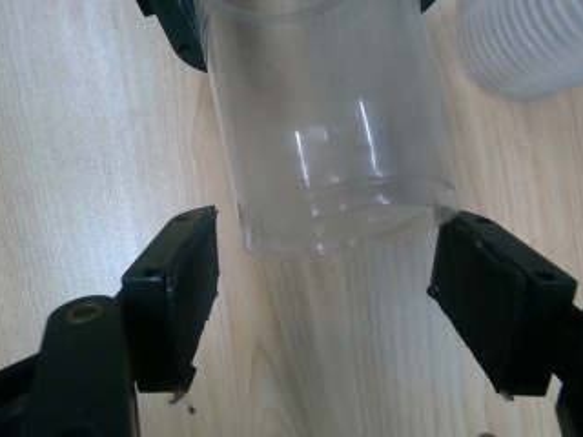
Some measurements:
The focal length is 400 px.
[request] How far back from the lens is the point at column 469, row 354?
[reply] 20.5 cm
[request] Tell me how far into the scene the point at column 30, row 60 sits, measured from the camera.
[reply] 16.9 cm
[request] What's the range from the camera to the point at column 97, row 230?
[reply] 17.7 cm
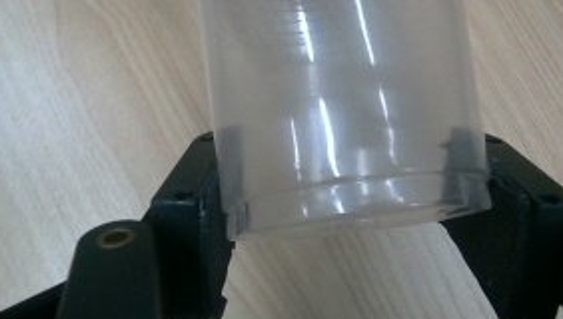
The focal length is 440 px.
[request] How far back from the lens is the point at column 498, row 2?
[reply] 20.1 cm
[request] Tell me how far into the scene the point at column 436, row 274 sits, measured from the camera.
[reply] 18.4 cm
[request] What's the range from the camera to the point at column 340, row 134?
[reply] 7.3 cm
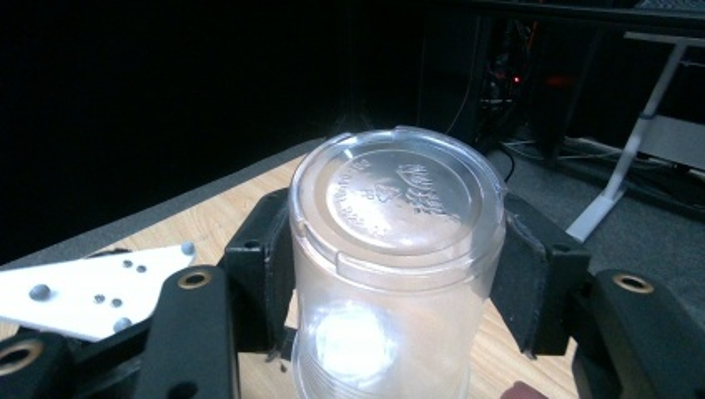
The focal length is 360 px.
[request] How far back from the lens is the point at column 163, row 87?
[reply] 92.2 cm
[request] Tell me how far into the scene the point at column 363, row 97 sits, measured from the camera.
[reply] 155.4 cm
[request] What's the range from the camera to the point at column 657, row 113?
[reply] 130.1 cm
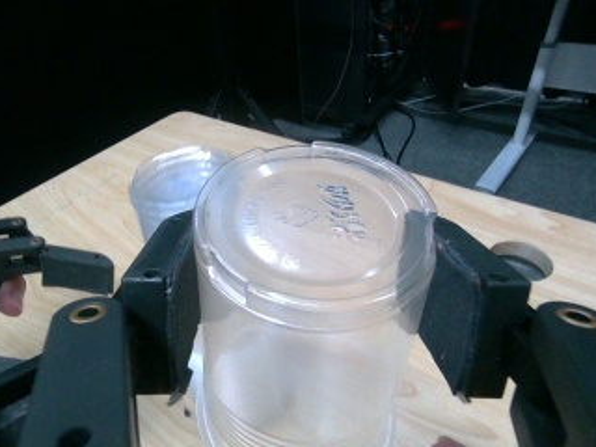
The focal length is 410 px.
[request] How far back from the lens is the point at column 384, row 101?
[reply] 182.3 cm
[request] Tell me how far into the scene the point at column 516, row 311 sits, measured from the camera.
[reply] 7.4 cm
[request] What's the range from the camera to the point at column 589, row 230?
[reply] 39.8 cm
